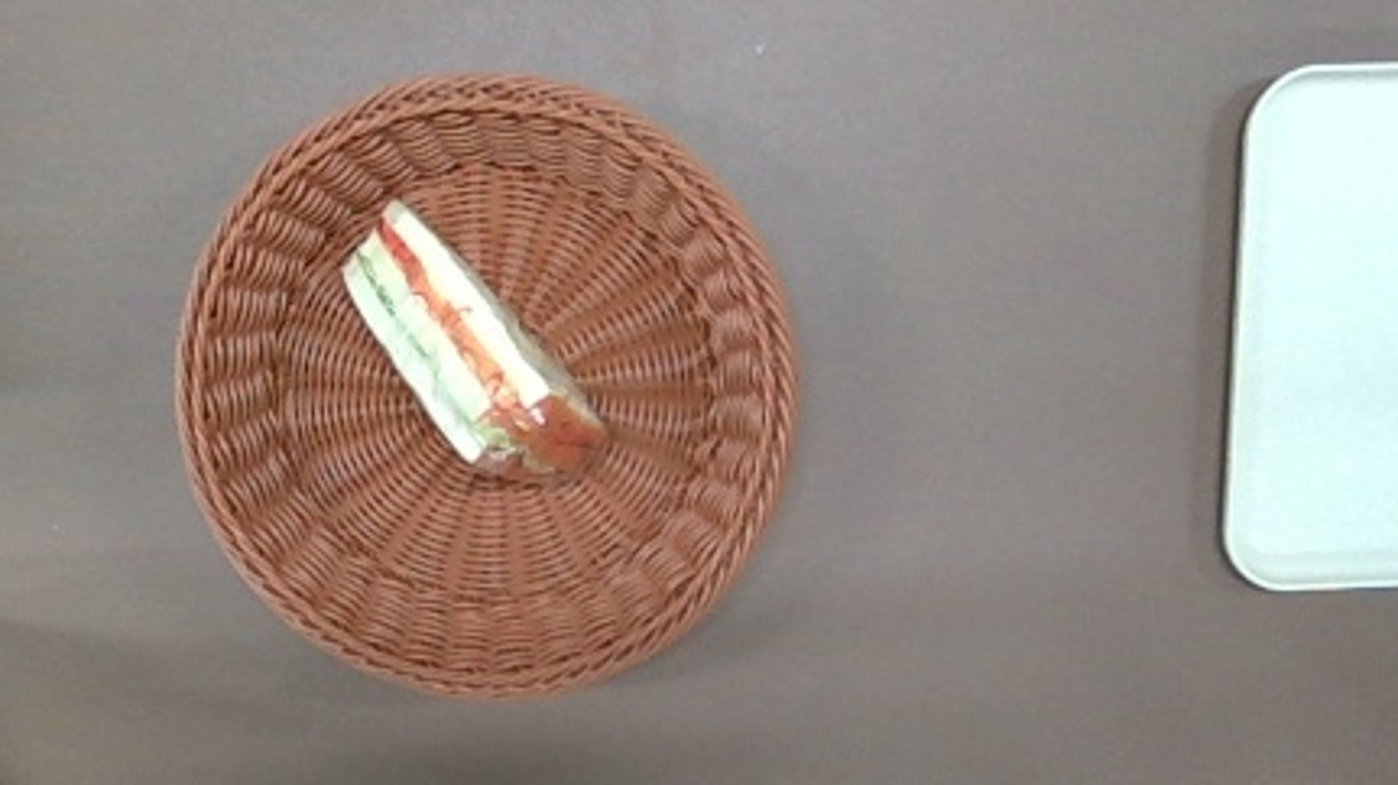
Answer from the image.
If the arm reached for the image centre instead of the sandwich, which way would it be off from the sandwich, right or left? Right.
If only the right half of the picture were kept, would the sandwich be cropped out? Yes.
